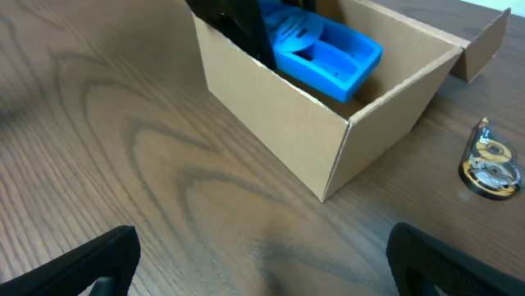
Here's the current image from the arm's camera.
From the camera's view, if the gripper moved a little leftward, would the space between it and the blue magnetic whiteboard duster get smaller or larger? Answer: larger
From the camera's view, which way, right or left, would the gripper need to slide to meet the blue magnetic whiteboard duster? Answer: right
